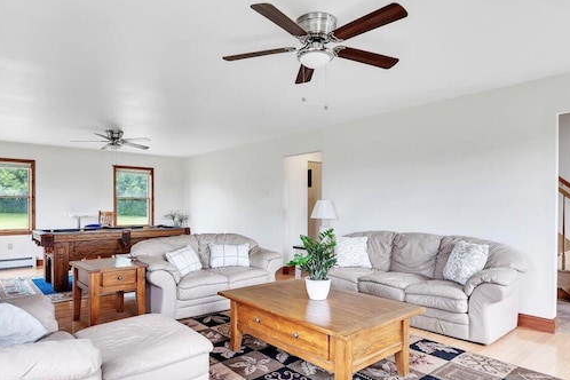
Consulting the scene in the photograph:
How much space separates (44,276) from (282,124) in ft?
15.8

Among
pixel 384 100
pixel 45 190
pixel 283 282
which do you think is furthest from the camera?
pixel 45 190

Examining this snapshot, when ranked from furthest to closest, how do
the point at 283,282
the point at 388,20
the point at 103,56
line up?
the point at 283,282
the point at 103,56
the point at 388,20

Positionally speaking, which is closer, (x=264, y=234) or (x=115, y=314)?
(x=115, y=314)

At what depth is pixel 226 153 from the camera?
8.08 meters

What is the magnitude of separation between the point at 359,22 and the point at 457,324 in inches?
111

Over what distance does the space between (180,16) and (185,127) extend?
361 cm

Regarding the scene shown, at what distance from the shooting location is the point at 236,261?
465 cm

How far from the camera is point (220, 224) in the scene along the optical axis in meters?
8.24

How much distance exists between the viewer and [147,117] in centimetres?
518

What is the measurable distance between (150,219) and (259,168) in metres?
3.75

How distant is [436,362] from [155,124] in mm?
4821

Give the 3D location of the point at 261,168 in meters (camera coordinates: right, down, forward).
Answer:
(-0.46, -0.41, 7.07)

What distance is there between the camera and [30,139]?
22.3ft

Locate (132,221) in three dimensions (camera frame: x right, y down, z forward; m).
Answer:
(-3.76, 0.77, 8.89)

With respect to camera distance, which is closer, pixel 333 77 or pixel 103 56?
pixel 103 56

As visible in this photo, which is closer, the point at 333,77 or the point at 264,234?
the point at 333,77

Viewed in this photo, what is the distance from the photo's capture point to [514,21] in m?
2.59

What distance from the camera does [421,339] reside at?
3.48 m

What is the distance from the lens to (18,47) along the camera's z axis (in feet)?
9.25

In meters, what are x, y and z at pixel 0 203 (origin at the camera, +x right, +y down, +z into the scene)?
(-5.65, 0.26, 7.10)

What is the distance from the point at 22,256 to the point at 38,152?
84.0 inches

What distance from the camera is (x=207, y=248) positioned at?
472cm
